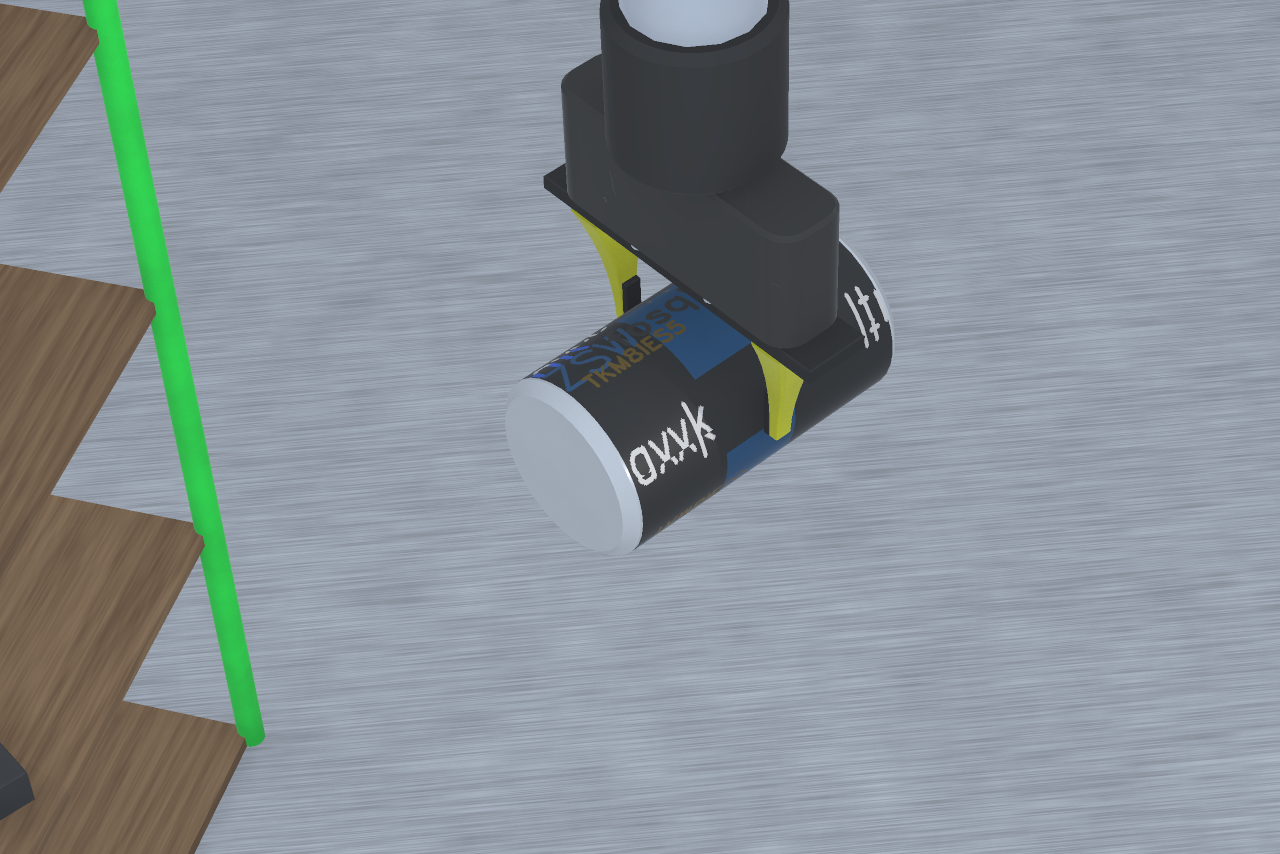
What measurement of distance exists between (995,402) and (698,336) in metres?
1.253

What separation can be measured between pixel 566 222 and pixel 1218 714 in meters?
0.661

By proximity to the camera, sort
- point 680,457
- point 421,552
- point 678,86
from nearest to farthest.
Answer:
point 678,86 < point 680,457 < point 421,552

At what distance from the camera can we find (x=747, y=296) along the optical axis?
0.957m

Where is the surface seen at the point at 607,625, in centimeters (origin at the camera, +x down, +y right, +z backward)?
(13.3, -2.2, -210.3)

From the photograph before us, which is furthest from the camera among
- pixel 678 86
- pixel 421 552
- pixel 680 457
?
pixel 421 552

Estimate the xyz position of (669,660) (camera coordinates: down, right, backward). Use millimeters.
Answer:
(155, 20, -2079)

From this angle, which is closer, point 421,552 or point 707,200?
point 707,200

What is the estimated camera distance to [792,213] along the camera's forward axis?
3.074ft

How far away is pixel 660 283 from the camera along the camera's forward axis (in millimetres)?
2340

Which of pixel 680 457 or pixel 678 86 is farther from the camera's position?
pixel 680 457

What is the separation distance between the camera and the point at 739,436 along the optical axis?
1.009 meters

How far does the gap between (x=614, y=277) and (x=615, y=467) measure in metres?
0.082

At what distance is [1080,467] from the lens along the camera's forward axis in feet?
7.177

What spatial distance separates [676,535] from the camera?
7.082ft

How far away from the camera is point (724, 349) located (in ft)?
3.300

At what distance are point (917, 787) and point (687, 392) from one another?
1.040 m

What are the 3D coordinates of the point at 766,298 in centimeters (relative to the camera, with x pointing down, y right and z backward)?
(-3.9, 3.8, -95.0)

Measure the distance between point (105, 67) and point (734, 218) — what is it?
2.555 feet

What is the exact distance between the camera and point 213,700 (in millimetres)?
2072

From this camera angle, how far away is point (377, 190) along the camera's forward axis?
2.430 meters

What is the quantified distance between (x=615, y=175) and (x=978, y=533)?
3.939ft

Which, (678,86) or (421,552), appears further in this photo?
(421,552)
